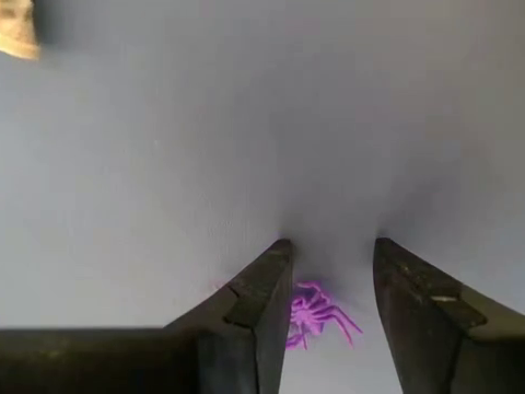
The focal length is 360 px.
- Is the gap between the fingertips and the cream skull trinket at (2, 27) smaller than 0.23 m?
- yes
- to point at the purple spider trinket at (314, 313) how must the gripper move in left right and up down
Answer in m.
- 0.006 m to the left, 0.016 m down
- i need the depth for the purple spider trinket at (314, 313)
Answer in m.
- 0.109 m
